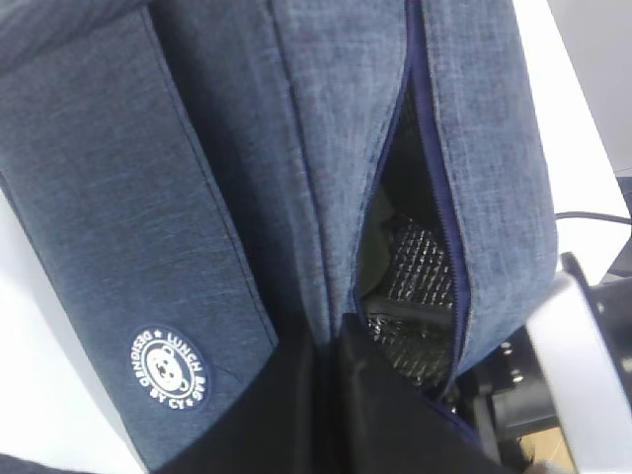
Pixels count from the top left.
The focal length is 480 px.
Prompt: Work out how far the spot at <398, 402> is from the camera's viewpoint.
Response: 0.079 m

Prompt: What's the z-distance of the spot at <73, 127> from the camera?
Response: 0.125 m

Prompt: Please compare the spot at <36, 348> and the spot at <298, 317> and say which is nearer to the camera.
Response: the spot at <298, 317>

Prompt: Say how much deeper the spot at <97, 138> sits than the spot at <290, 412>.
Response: 0.048 m

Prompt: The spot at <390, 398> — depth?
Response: 0.080 m

